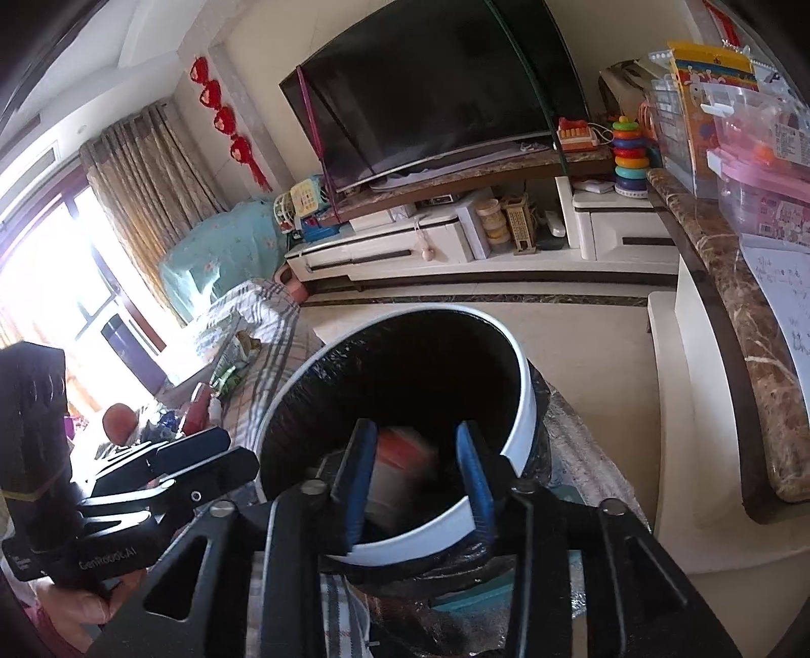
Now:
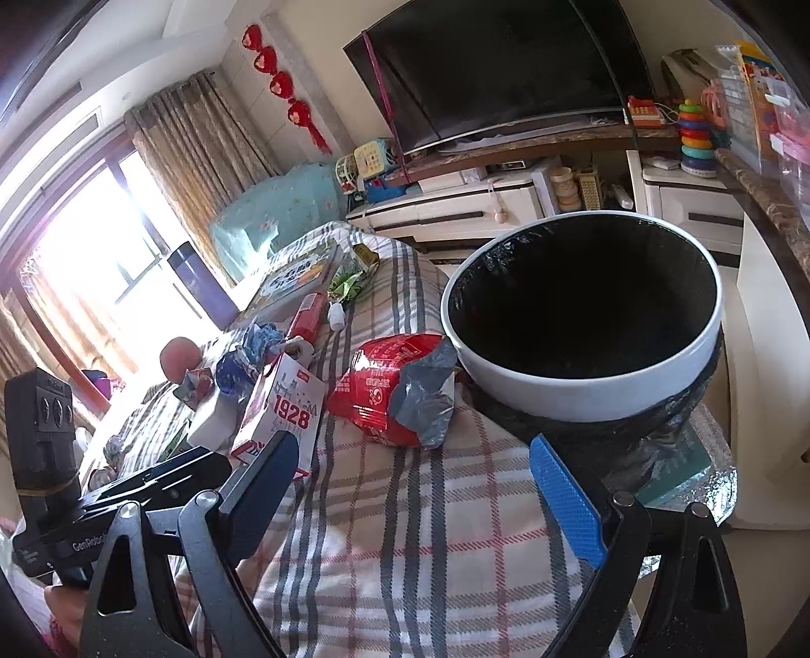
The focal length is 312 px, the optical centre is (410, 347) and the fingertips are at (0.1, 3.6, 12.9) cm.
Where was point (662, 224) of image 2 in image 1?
[494, 324]
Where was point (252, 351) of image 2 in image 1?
[161, 432]
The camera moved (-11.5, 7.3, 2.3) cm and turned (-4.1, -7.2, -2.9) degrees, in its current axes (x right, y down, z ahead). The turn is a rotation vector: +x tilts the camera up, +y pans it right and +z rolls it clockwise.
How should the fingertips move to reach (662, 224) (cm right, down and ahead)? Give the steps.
In image 1: (494, 324)
Lens distortion: too large to triangulate
Depth ≈ 17.2 cm
Right of the camera ≈ 20.0 cm
Down from the camera ≈ -9.8 cm
From the fingertips = (right, down, depth) − fingertips = (20.0, -9.8, 17.2) − (0.1, 3.6, 12.9) = (19.9, -13.4, 4.3) cm
Is that point where the fingertips would close? no
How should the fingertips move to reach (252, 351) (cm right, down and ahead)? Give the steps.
In image 1: (161, 432)
Lens distortion: too large to triangulate
Depth ≈ 25.2 cm
Right of the camera ≈ -14.1 cm
Down from the camera ≈ 0.4 cm
From the fingertips = (right, down, depth) − fingertips = (-14.1, 0.4, 25.2) − (0.1, 3.6, 12.9) = (-14.2, -3.2, 12.3) cm
Is that point where the fingertips would close? no
